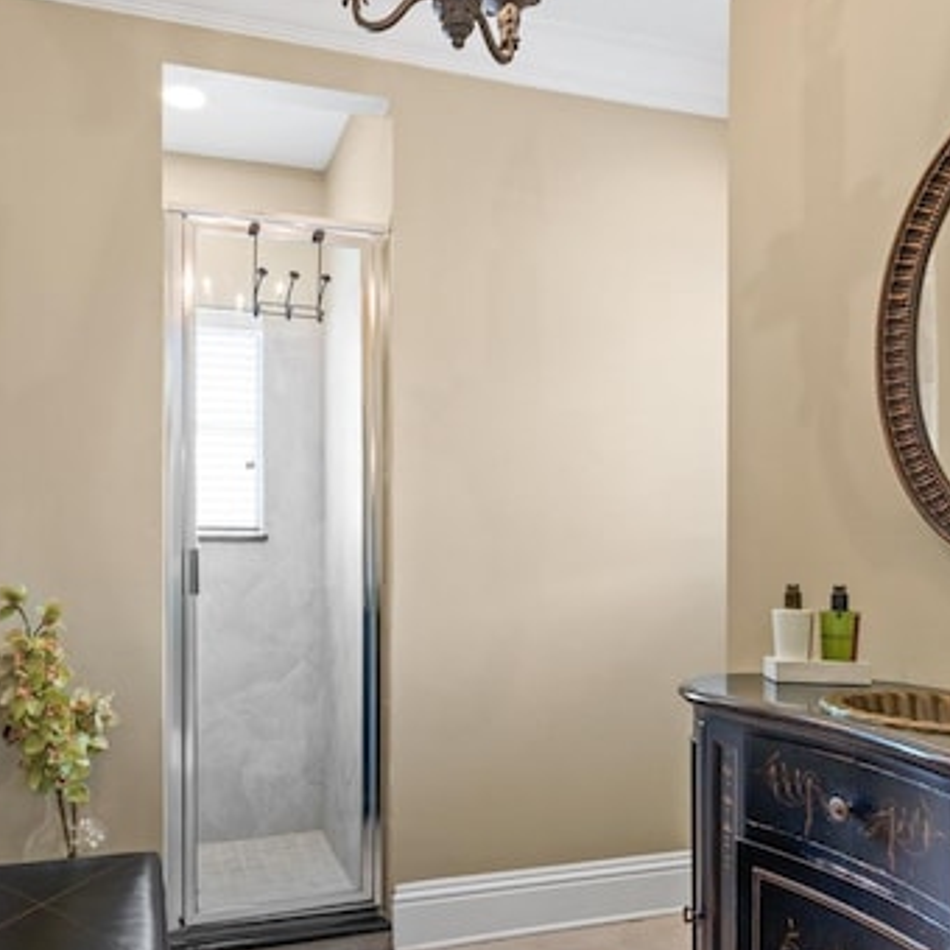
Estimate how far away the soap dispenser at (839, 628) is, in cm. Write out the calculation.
Edges: (839, 583), (839, 662)
Physical size ≈ 14.7 cm
Apparent size = 662 − 583 = 79 px
Focal length ≈ 860 px
Depth = focal length × physical size / apparent size = 860 × 14.7 / 79 = 160.0 cm
